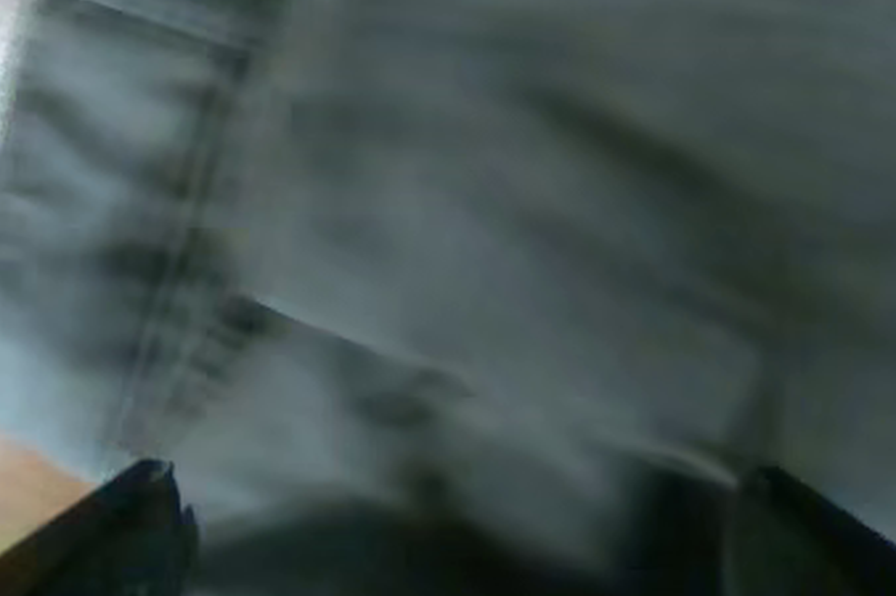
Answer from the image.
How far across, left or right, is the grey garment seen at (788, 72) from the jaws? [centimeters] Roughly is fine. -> right by 6
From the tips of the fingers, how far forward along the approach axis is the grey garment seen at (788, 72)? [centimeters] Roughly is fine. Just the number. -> 7
